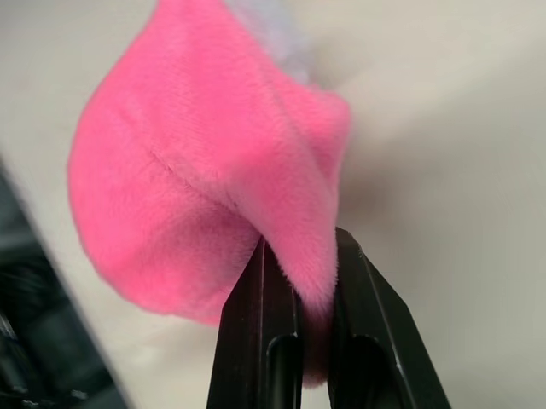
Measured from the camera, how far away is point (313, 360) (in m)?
0.07

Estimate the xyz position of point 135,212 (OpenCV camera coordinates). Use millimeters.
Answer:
(-37, 3, 91)

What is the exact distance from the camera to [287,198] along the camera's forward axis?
2.58 inches

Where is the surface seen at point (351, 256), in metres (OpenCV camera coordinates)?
(0.016, 0.011, 0.069)

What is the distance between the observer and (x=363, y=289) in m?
0.07

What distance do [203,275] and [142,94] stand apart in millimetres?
49

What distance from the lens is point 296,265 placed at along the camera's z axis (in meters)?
0.06

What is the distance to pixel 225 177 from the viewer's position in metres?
0.08

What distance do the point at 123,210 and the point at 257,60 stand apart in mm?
54

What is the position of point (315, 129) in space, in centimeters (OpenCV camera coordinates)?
(0.9, -1.7, 7.6)

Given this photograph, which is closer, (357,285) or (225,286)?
(357,285)

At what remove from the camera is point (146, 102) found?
83 mm

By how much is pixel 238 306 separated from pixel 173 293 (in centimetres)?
4.1

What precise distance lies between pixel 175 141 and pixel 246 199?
26mm

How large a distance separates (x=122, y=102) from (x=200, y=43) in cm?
2.8

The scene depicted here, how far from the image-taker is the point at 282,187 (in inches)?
2.60

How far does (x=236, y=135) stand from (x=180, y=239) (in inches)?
1.25

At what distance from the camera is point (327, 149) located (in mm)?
77

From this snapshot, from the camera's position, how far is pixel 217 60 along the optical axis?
7.4cm

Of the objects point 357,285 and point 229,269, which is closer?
point 357,285
